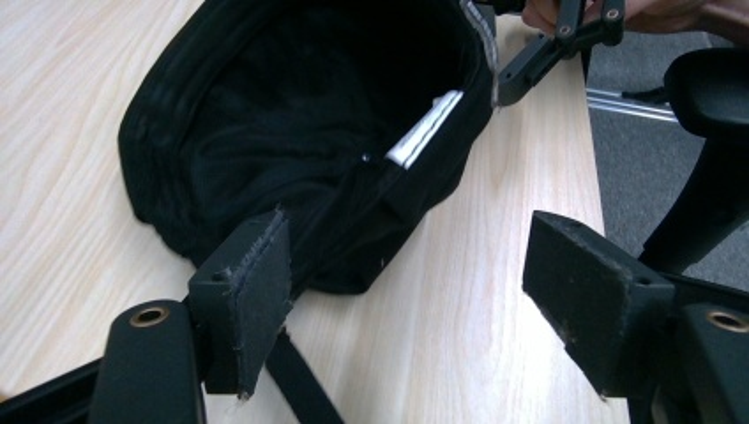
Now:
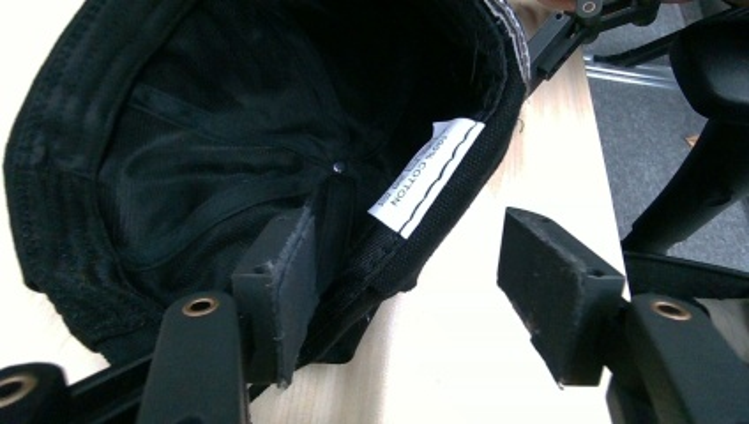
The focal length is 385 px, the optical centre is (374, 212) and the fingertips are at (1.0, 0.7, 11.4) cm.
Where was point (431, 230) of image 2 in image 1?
[426, 164]
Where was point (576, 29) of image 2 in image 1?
[556, 47]
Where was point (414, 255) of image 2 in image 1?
[416, 182]
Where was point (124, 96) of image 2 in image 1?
[204, 93]
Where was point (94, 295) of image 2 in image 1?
[180, 227]
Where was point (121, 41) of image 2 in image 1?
[208, 51]
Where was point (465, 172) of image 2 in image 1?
[451, 123]
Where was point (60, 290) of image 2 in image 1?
[158, 221]
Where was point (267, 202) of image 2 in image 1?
[308, 179]
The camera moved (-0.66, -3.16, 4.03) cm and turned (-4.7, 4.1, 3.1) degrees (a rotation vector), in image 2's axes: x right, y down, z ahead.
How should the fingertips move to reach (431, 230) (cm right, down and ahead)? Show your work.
Same point in image 1: (426, 164)
Lens distortion: small
Without the rotation = (426, 164) rotated by (4.7, -4.1, -3.1) degrees = (395, 130)
Shift in y = 130 - 230 = -100 px
Pixels from centre = 130 - 212 = -82 px
Depth = (focal length * move down - pixels from centre * move ahead) / shift = (385 * (-3.16) - (-82) * 4.03) / (-100) = (-1216.6 - (-330.46)) / (-100) = -886.14 / (-100) = 8.9 cm
Right of the camera = (x - centre x) * depth / focal length = (431 - 374) * 8.9 / 385 = 1.3 cm
Down from the camera = (y - centre y) * depth / focal length = (230 - 212) * 8.9 / 385 = 0.4 cm
Offset = (right, down, depth) - fingertips = (1.3, 0.4, 8.9) - (1.0, 0.7, 11.4) = (0.3, -0.3, -2.5) cm
Between the fingers? maybe
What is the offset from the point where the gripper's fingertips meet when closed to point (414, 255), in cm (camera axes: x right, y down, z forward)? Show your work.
Same point in image 1: (416, 182)
Lens distortion: small
Without the rotation = (416, 182) rotated by (4.7, -4.1, -3.1) degrees = (386, 149)
Shift in y = 149 - 255 = -106 px
Pixels from centre = 149 - 212 = -63 px
Depth = (focal length * move down - pixels from centre * move ahead) / shift = (385 * (-3.16) - (-63) * 4.03) / (-106) = (-1216.6 - (-253.89)) / (-106) = -962.71 / (-106) = 9.1 cm
Right of the camera = (x - centre x) * depth / focal length = (414 - 374) * 9.1 / 385 = 0.9 cm
Down from the camera = (y - centre y) * depth / focal length = (255 - 212) * 9.1 / 385 = 1.0 cm
Offset = (right, down, depth) - fingertips = (0.9, 1.0, 9.1) - (1.0, 0.7, 11.4) = (-0.1, 0.3, -2.3) cm
Between the fingers? yes
